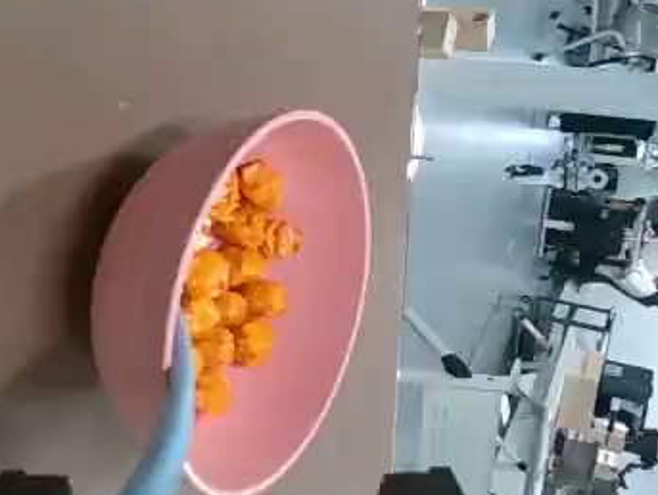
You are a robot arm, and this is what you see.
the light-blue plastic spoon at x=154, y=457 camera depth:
17 centimeters.
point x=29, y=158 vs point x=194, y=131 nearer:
Point x=29, y=158.
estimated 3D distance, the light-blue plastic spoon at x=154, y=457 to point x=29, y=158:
10 centimeters.
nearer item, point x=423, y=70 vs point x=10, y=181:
Point x=10, y=181.
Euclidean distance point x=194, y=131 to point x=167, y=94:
2 centimeters.
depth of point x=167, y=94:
27 centimeters.
